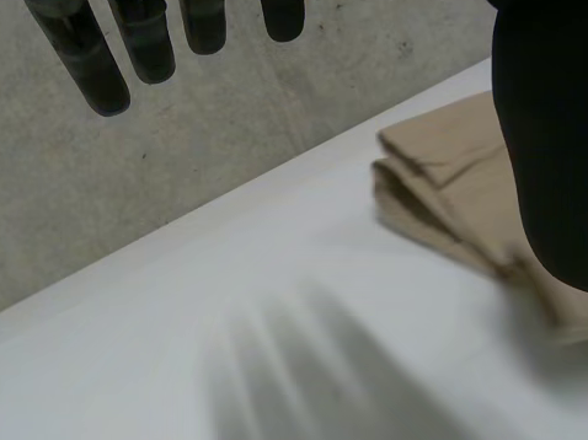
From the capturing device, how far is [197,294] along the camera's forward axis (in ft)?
1.468

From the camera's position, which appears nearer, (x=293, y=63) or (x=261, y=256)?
(x=261, y=256)

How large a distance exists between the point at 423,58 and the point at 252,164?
34.5cm

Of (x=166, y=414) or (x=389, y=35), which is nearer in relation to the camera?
(x=166, y=414)

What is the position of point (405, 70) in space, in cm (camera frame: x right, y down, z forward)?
(18.8, -25.3, 81.3)

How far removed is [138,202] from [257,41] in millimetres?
303

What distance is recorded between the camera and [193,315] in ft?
1.380

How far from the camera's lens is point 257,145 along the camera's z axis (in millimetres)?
775

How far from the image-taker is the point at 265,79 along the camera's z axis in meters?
0.749

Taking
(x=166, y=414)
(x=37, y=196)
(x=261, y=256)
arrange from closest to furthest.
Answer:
(x=166, y=414), (x=261, y=256), (x=37, y=196)

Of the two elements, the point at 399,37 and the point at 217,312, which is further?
the point at 399,37

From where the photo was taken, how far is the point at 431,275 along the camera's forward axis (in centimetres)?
34.5

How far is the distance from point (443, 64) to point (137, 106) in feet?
1.697

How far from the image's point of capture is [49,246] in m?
0.698

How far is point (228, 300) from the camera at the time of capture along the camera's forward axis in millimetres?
420

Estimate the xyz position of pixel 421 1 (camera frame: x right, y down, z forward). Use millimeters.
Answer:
(213, -366, 805)

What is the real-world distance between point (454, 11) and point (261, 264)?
625mm

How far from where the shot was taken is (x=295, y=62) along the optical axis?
2.488 ft

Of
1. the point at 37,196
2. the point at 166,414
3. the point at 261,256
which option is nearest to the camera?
the point at 166,414

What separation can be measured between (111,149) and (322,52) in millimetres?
358

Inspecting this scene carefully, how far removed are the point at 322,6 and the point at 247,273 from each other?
0.497 m

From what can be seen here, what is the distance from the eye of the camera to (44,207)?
0.687 metres

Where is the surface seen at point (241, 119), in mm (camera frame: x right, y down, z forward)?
(-81, -156, 753)
